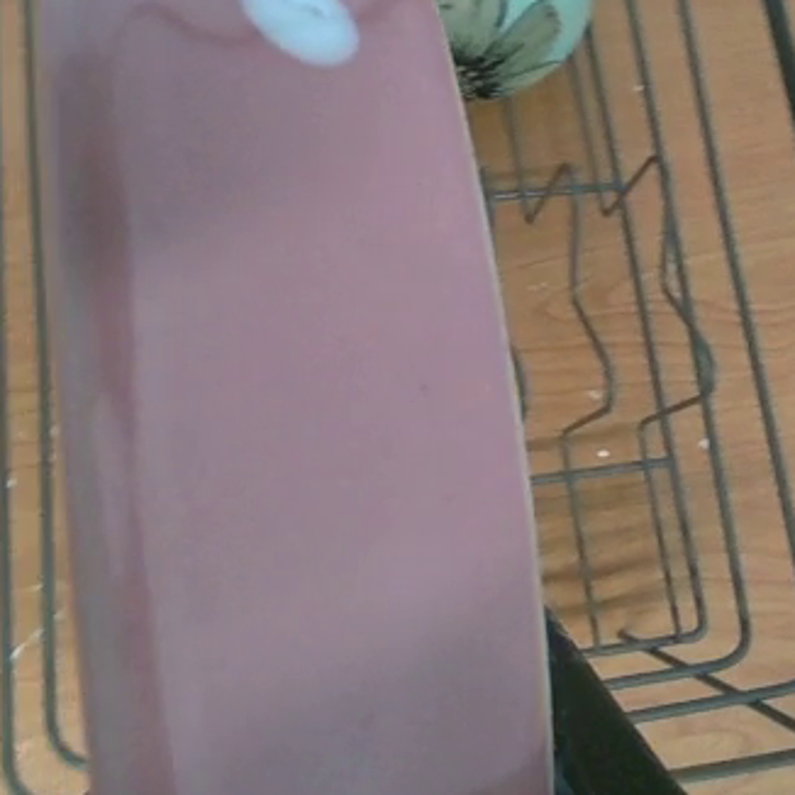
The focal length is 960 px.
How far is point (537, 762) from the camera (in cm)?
5.8
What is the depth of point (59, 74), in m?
0.056
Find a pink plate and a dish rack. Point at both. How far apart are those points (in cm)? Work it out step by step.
Pink plate: pixel (306, 530), depth ≈ 5.5 cm
Dish rack: pixel (737, 552), depth ≈ 33.4 cm
Offset in the image plane ≈ 14.8 cm
Depth offset = 33.4 - 5.5 = 27.9 cm
Distance = sqrt(offset in the image plane^2 + depth offset^2) = sqrt(14.8^2 + 27.9^2) = 31.6 cm
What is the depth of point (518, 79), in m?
0.362
